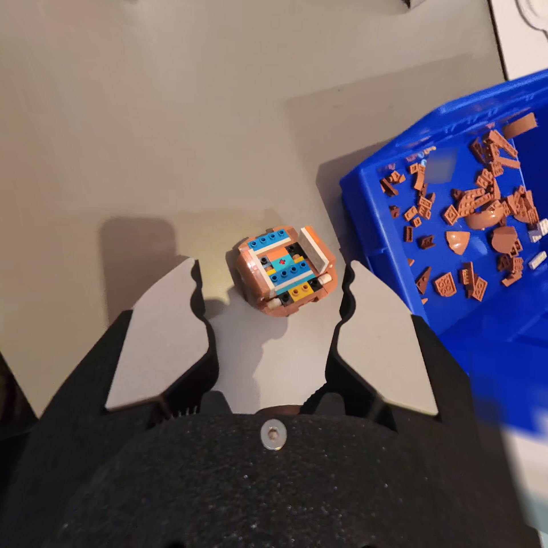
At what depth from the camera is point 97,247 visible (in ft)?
0.523

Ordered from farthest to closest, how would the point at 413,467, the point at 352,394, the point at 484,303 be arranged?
the point at 484,303 → the point at 352,394 → the point at 413,467

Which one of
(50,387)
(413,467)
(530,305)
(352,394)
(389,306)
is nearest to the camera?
(413,467)

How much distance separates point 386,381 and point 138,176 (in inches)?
7.59

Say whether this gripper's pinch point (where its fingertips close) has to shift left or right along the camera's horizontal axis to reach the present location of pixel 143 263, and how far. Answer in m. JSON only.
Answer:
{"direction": "left", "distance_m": 0.095}

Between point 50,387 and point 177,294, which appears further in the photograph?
point 50,387

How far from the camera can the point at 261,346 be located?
0.643ft

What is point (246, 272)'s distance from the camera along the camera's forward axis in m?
0.160

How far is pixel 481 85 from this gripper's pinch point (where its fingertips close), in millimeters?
350

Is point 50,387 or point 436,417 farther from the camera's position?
point 50,387

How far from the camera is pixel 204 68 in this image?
7.04 inches

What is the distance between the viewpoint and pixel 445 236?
254 millimetres

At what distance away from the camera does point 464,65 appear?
26.3 centimetres

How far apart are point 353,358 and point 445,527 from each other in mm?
37

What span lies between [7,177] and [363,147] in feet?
0.900

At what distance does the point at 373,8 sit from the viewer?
0.225 m

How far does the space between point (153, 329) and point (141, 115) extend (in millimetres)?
169

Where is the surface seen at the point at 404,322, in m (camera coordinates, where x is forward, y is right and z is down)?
(0.084, 0.048, 0.018)

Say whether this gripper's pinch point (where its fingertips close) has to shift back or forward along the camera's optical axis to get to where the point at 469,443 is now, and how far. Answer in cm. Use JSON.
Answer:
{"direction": "back", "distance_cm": 9.2}

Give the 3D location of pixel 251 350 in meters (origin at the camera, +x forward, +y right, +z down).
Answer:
(0.194, -0.019, 0.064)

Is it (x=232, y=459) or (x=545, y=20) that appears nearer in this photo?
(x=232, y=459)

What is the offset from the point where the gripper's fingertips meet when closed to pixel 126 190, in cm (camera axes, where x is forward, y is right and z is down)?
(2.0, -10.5, -5.1)

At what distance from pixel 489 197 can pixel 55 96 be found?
411 mm

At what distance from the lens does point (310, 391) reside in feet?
0.692

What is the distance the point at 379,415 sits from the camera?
0.205 feet

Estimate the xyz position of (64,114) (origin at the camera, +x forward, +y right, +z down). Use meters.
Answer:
(0.152, -0.139, -0.106)

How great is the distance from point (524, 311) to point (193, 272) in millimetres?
330
